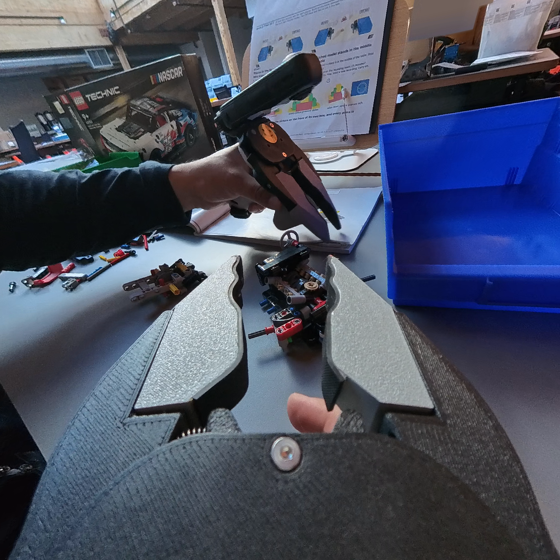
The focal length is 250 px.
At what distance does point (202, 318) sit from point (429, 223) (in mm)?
334

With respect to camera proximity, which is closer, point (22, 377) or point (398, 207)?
point (22, 377)

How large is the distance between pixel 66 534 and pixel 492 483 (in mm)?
78

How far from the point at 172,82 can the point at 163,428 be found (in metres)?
0.777

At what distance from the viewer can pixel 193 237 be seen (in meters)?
0.431

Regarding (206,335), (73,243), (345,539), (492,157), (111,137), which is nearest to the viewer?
(345,539)

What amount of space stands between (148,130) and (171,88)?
142mm

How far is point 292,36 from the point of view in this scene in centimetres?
50.5

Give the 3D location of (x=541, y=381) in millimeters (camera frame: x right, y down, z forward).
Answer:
(167, 65, 155)

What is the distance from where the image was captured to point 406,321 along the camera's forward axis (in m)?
0.088

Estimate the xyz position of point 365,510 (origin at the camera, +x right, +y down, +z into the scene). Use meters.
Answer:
(0.015, 0.039, 0.042)

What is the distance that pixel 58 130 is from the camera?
4.826 meters

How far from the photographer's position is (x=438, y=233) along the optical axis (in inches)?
11.83

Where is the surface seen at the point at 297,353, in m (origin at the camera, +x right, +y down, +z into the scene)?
(0.015, 0.062, 0.208)

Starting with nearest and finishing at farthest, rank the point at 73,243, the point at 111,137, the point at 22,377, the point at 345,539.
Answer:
the point at 345,539 < the point at 22,377 < the point at 73,243 < the point at 111,137

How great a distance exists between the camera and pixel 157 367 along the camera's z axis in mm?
72

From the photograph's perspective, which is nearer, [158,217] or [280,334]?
[280,334]

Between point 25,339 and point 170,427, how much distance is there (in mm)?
365

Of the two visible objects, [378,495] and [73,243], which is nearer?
[378,495]

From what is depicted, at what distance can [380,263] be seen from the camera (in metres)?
0.279

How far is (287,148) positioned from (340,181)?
0.766 feet

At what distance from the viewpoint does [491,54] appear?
4.230 ft

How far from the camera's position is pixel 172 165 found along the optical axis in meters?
0.317
